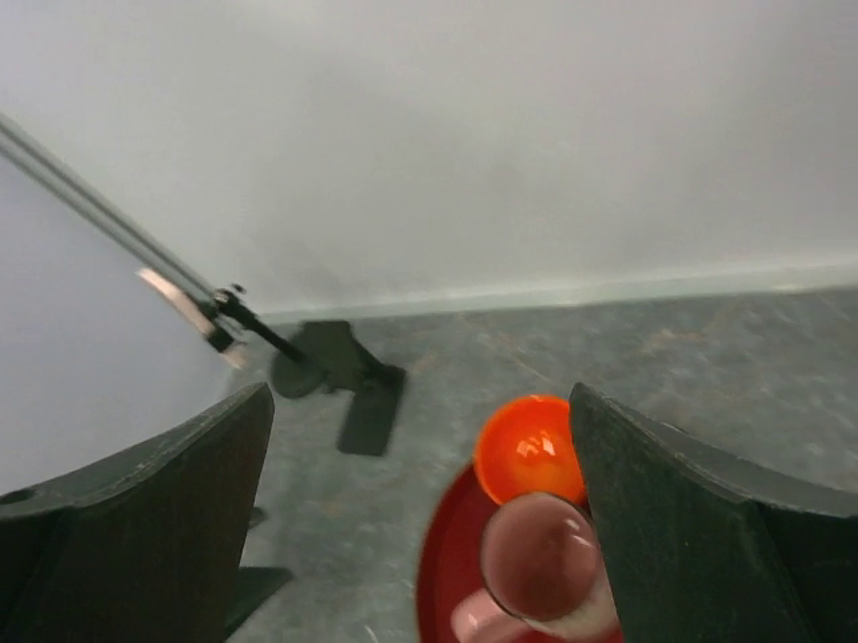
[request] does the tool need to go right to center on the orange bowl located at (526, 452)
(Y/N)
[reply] Y
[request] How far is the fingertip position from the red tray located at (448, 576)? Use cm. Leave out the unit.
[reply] 41.2
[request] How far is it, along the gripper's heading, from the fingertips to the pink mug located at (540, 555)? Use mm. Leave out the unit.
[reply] 57
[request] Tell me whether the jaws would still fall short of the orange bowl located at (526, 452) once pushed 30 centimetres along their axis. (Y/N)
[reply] N
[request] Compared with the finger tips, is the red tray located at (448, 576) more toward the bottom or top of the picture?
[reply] bottom
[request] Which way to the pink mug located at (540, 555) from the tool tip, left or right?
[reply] right
